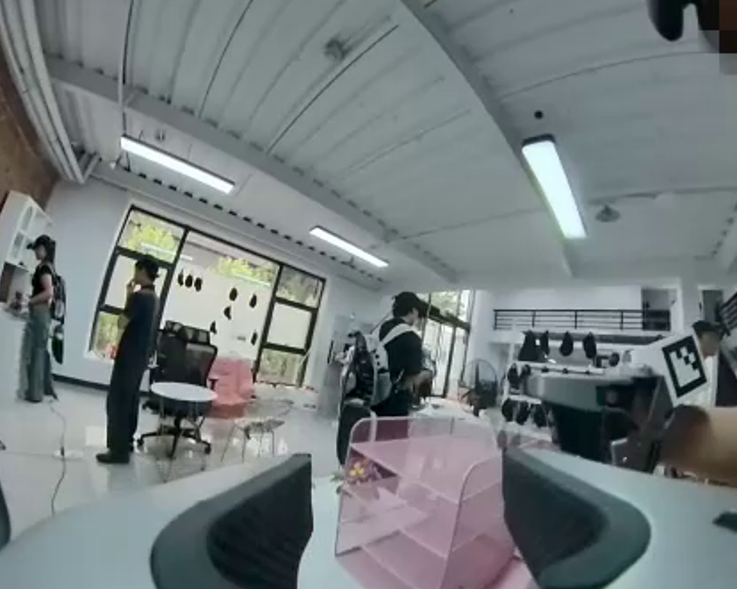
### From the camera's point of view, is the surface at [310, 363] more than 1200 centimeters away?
no

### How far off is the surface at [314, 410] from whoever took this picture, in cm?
427.5

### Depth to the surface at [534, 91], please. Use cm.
127.8

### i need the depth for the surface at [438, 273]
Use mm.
4247

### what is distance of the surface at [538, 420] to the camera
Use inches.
94.1

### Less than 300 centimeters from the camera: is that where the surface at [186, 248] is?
no

